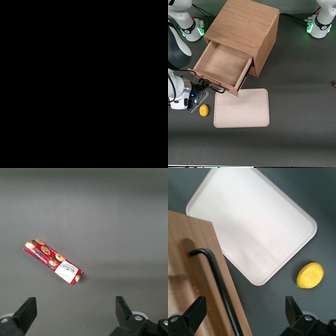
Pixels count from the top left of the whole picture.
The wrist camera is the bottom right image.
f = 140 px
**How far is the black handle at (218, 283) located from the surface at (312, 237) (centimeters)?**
About 32.1 cm apart.

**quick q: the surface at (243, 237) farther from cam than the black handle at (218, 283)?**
yep

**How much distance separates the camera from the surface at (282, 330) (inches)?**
The depth is 17.6 in.

